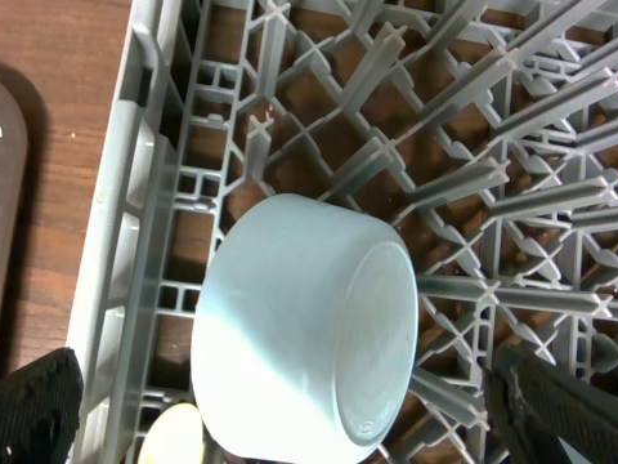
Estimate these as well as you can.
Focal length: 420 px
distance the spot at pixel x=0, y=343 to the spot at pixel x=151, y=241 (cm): 11.6
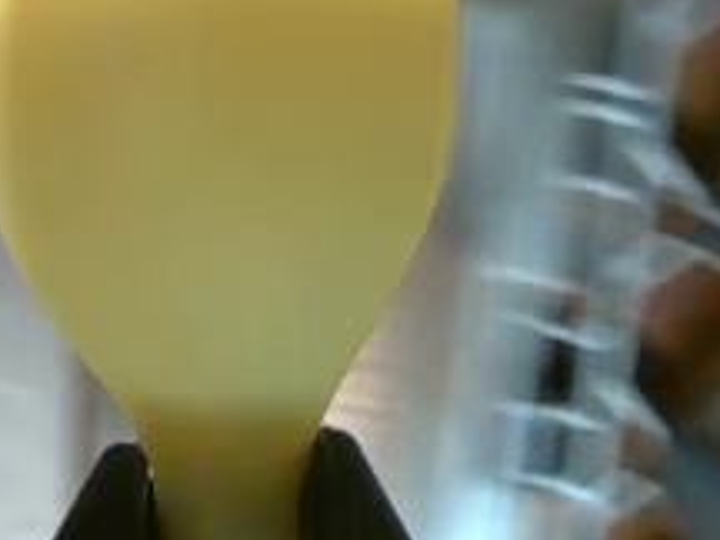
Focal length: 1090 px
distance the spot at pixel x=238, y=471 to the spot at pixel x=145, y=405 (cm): 0.9
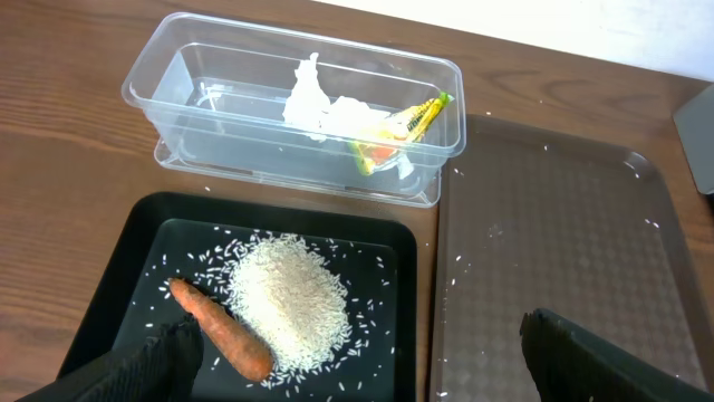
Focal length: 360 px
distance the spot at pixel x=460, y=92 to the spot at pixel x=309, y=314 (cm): 26.9
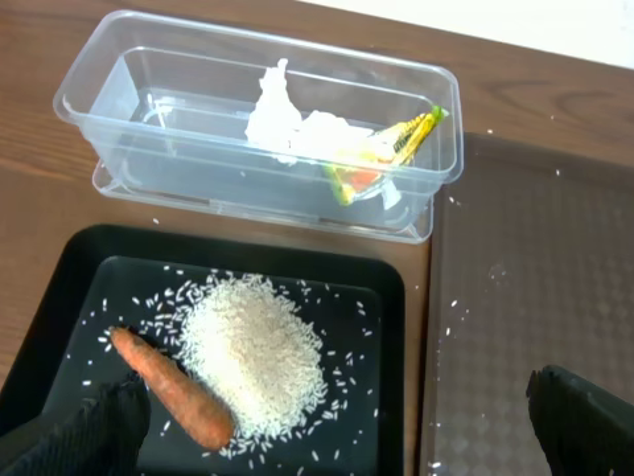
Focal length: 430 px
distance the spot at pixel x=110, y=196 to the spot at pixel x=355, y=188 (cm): 23.4
